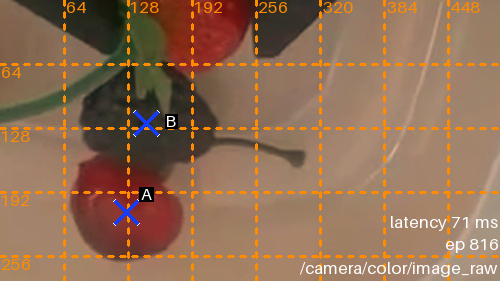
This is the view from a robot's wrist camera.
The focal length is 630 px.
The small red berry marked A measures 2.4 centimetres across.
